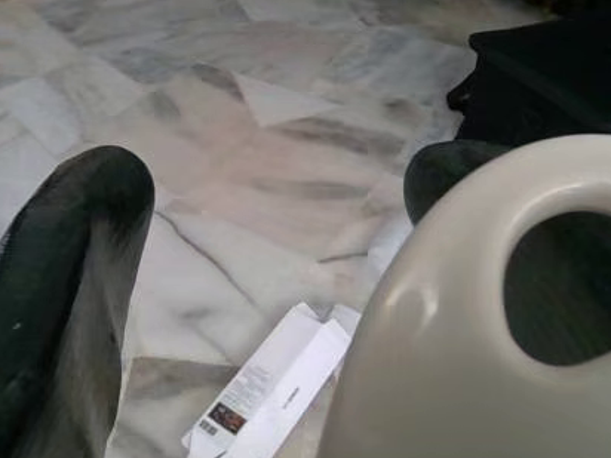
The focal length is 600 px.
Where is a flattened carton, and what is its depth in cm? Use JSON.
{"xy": [270, 395], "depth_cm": 83.7}
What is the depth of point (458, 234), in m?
0.063
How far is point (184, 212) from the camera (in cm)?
117.1
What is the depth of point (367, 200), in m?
1.183
